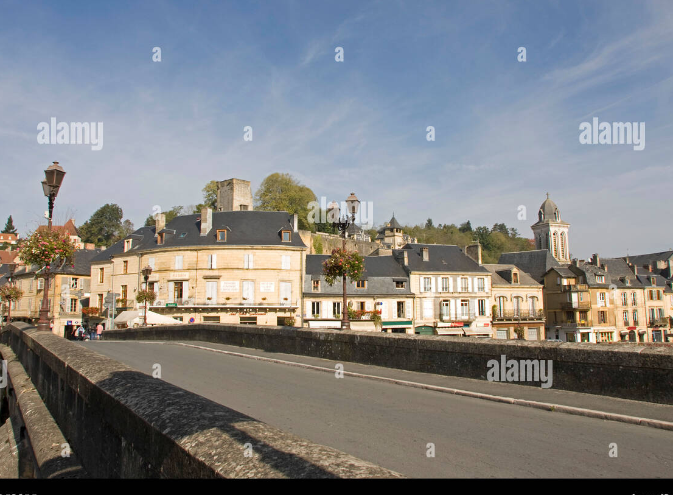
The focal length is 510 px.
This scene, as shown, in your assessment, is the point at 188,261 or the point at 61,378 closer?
the point at 61,378

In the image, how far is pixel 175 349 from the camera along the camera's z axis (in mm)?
20313

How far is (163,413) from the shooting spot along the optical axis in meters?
3.72

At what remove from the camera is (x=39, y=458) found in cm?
608

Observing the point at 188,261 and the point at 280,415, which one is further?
the point at 188,261

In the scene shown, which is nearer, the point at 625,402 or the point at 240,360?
the point at 625,402

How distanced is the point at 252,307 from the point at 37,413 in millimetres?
38408

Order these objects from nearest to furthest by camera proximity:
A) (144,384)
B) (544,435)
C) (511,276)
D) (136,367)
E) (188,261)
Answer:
1. (144,384)
2. (544,435)
3. (136,367)
4. (188,261)
5. (511,276)

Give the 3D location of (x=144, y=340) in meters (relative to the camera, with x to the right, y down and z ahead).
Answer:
(-10.63, 5.15, 28.33)

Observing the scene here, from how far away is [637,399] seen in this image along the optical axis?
303 inches

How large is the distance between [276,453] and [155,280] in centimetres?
4858

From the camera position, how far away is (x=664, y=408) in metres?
7.20

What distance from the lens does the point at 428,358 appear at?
1161 centimetres

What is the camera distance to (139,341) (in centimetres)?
2764

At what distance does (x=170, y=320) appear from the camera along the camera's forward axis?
36.1 metres

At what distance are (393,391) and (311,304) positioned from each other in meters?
38.9

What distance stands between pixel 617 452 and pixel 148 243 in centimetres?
5110

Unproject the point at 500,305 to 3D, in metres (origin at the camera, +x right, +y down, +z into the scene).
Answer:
(18.17, 6.40, 56.35)

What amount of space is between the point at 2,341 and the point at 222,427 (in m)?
22.5

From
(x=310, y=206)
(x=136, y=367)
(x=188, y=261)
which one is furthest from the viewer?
(x=310, y=206)

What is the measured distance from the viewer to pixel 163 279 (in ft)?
158

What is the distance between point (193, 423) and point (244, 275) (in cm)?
4412
